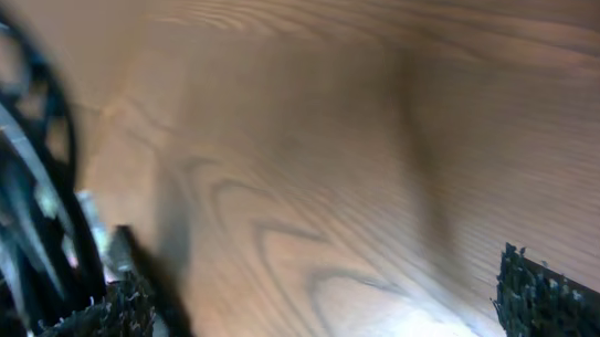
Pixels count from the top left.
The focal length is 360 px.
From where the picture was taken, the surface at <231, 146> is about 18.7 in away.
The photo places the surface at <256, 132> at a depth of 17.4 in.
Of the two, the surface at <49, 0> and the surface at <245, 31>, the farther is the surface at <49, 0>.
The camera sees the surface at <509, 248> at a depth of 8.7 in.
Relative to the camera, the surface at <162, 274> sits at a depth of 20.9 in.
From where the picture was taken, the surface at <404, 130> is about 11.6 in away.
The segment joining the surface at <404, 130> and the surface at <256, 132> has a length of 8.0 in.
